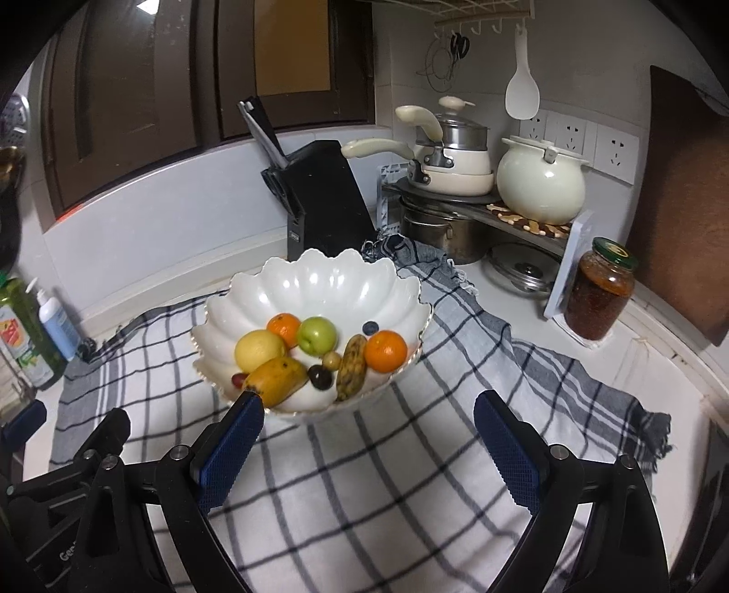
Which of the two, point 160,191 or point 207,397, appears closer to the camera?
point 207,397

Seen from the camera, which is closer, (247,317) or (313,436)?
(313,436)

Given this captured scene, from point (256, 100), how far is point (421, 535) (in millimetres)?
566

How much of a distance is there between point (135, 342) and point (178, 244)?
0.669 ft

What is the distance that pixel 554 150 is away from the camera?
28.0cm

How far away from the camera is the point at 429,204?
1.573 ft

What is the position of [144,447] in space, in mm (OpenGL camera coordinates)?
(-270, -161, -230)

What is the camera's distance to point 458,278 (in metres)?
0.479

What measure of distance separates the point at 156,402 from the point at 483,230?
2.024ft

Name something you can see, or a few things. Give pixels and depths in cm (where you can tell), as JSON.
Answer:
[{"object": "small reddish fruit", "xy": [237, 379]}, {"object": "white bowl", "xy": [318, 287], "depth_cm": 42.6}]

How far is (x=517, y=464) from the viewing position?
2.66 inches

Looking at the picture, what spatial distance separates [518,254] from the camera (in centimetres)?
49.1

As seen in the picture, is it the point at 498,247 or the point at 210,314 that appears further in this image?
the point at 498,247

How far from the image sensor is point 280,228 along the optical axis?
548mm

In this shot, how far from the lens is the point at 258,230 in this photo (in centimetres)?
52.4

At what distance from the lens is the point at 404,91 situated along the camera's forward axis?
49.1cm

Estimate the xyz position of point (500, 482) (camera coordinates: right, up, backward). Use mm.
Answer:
(126, -162, -212)

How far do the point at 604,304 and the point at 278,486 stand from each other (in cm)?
47.1
